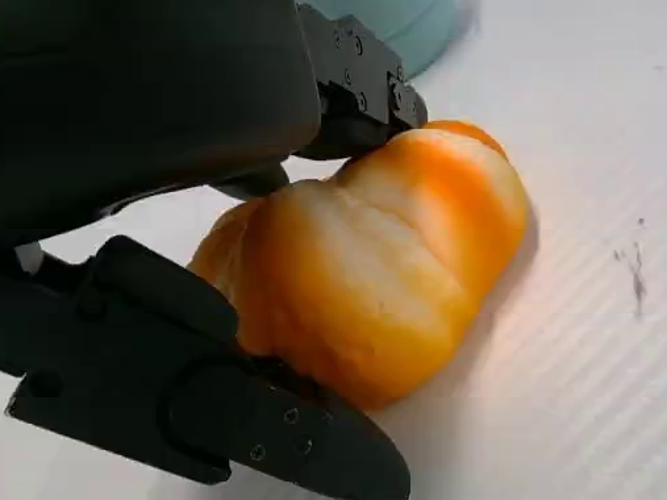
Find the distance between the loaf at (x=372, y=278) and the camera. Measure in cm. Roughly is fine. It's 11 cm away.
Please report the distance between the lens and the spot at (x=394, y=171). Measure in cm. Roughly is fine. Roughly 13 cm.
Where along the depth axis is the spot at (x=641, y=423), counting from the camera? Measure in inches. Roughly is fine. 4 in from the camera.
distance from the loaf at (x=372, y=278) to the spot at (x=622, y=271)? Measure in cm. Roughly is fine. About 6 cm, straight-line.
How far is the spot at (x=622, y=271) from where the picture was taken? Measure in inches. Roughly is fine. 5 in.
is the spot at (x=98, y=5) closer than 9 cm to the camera yes
